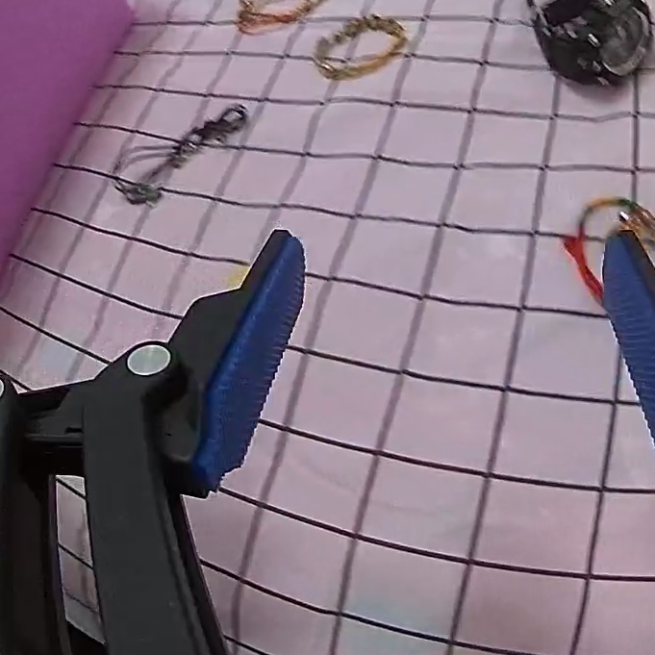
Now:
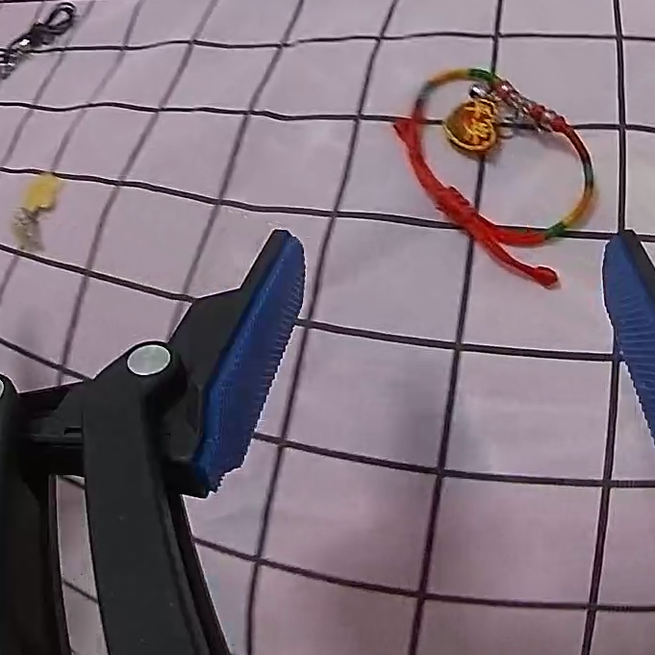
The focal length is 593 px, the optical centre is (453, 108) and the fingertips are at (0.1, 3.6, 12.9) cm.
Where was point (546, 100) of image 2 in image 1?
out of view
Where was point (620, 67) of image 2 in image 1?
out of view
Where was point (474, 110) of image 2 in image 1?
[625, 232]
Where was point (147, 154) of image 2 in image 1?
[352, 255]
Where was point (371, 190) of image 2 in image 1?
[549, 291]
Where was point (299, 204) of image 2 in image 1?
[492, 300]
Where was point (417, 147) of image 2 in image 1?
[583, 258]
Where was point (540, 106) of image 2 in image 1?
out of view
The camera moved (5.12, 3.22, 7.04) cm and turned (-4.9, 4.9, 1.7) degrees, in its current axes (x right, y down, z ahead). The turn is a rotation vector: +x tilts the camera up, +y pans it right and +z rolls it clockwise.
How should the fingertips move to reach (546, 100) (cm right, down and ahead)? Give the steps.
In image 1: out of view, so can't triangulate
Depth by eye: about 20.9 cm
Right of the camera = (x - centre x) * depth / focal length = (546 - 453) * 20.9 / 593 = 3.3 cm
Down from the camera = (y - centre y) * depth / focal length = (100 - 108) * 20.9 / 593 = -0.3 cm
From the fingertips = (right, down, depth) - fingertips = (3.3, -0.3, 20.9) - (0.1, 3.6, 12.9) = (3.2, -3.9, 8.0) cm
Between the fingers? no
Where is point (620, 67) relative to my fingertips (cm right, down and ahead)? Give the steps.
In image 1: out of view, so can't triangulate
Depth by eye: about 21.5 cm
Right of the camera = (x - centre x) * depth / focal length = (620 - 453) * 21.5 / 593 = 6.1 cm
Down from the camera = (y - centre y) * depth / focal length = (67 - 108) * 21.5 / 593 = -1.5 cm
From the fingertips = (right, down, depth) - fingertips = (6.1, -1.5, 21.5) - (0.1, 3.6, 12.9) = (6.0, -5.1, 8.6) cm
Between the fingers? no
